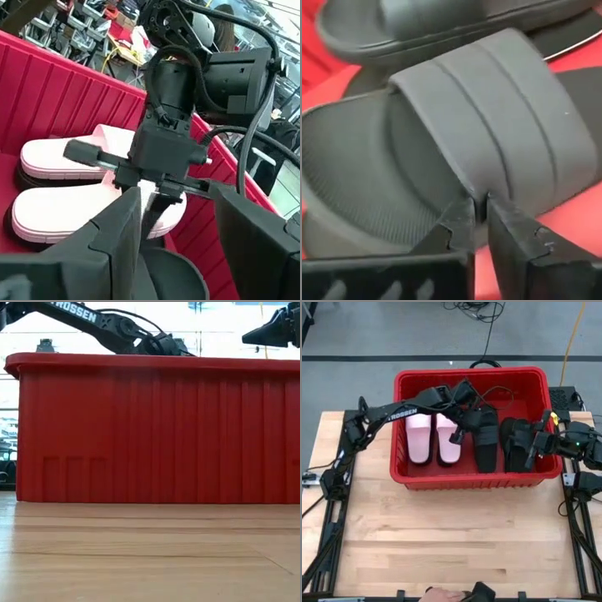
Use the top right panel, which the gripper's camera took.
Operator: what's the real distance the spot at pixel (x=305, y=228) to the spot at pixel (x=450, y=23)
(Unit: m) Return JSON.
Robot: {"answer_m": 0.240}
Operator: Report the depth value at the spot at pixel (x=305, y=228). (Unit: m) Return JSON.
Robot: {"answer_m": 0.275}
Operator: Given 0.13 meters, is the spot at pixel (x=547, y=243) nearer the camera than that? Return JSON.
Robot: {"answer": true}
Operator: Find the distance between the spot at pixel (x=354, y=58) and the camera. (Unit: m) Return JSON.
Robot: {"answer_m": 0.207}
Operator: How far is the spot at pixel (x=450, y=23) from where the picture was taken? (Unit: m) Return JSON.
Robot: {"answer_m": 0.196}
